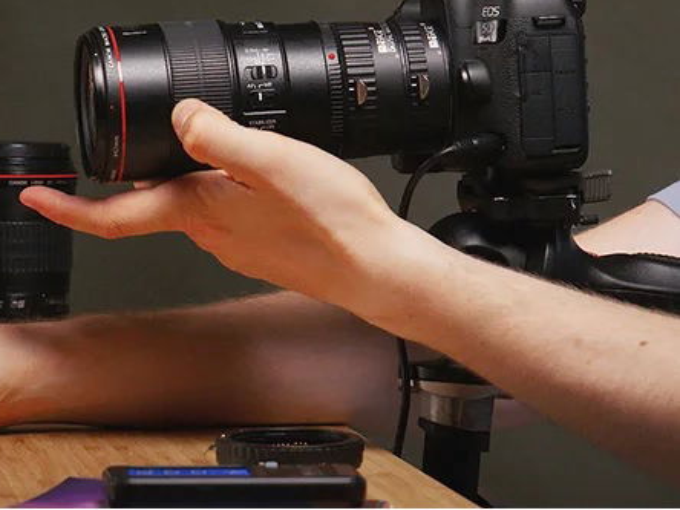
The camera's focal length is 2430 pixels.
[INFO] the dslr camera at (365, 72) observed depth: 120 cm
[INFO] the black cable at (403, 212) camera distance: 121 cm
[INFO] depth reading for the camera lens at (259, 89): 118 cm
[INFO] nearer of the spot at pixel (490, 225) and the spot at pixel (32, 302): the spot at pixel (490, 225)
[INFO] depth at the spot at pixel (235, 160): 108 cm
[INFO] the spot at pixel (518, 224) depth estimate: 122 cm
